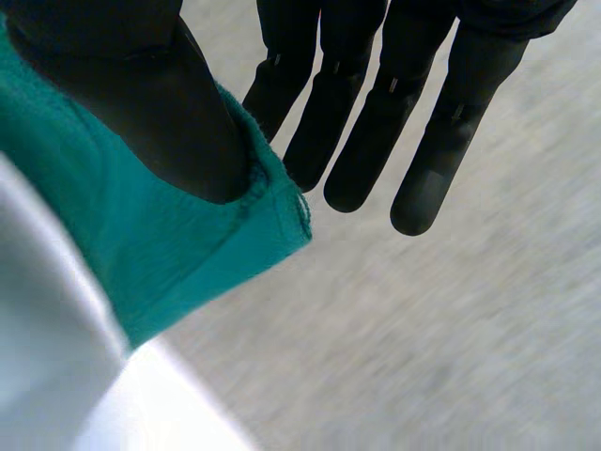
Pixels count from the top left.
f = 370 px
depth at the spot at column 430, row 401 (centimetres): 43
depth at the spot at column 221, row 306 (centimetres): 44
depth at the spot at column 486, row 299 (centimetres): 42
